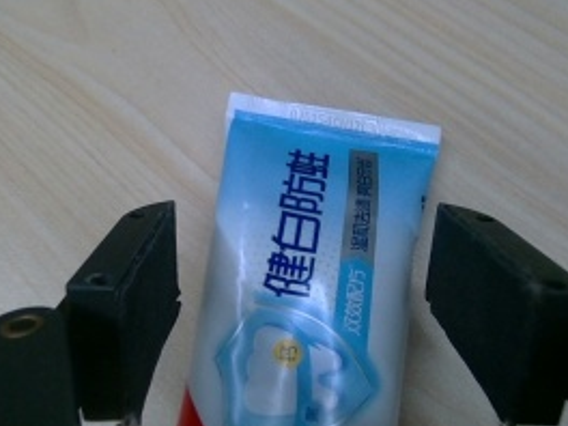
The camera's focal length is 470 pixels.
Q: If I'm looking through this camera, how far away is pixel (246, 74) (cm)? No need to be exact. Leave out the unit.
A: 15
Q: Give the range difference of pixel (308, 80) relative to the toothpaste tube seen at (308, 287). I need it in cm. No need to be exact. Leave out the unit.
A: 5
Q: Which of pixel (233, 254) and pixel (59, 84) is at the front, depth-wise?
A: pixel (233, 254)
